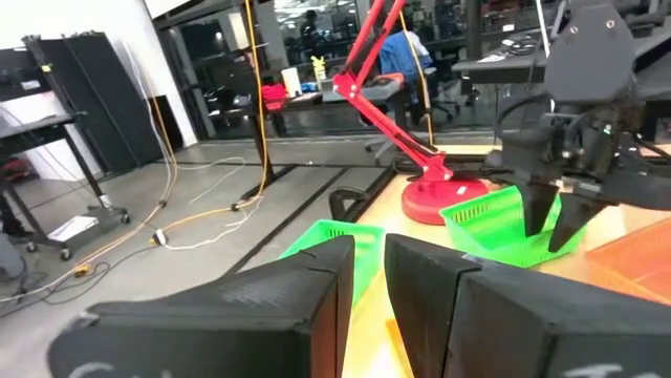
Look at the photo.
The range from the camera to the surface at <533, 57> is 37.0 inches.
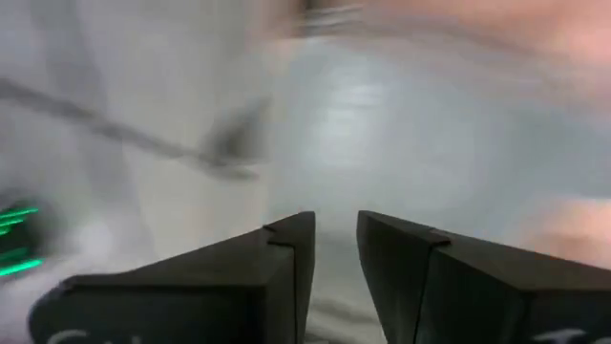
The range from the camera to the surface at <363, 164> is 11.1 inches.
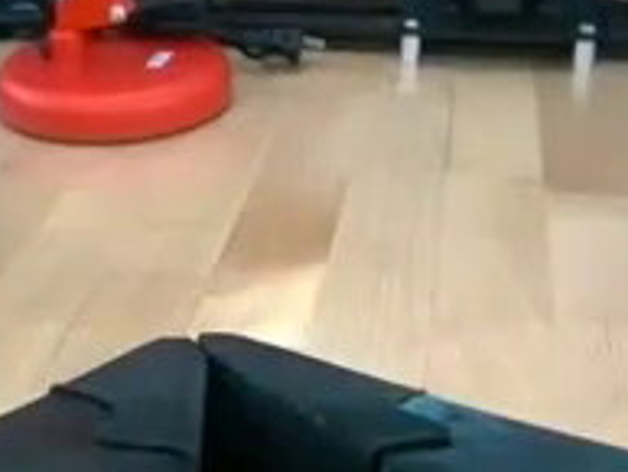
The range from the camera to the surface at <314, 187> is 22.0 inches.
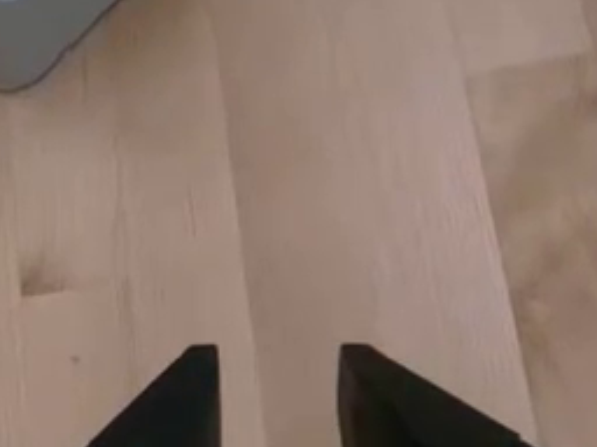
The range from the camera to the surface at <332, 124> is 11.8 inches.
